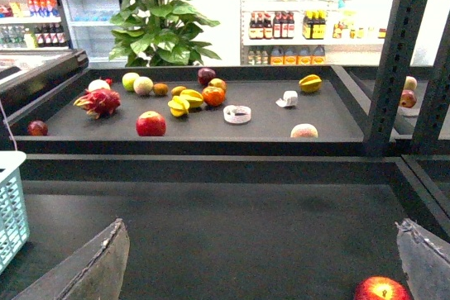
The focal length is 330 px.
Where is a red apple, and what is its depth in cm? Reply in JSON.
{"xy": [150, 124], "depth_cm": 100.2}
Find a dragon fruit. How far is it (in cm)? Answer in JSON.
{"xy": [99, 102], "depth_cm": 113.4}
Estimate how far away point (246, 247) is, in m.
0.65
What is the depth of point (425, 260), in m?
0.09
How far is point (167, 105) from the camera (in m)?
1.26
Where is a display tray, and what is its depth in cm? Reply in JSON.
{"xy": [337, 121], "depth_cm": 112.8}
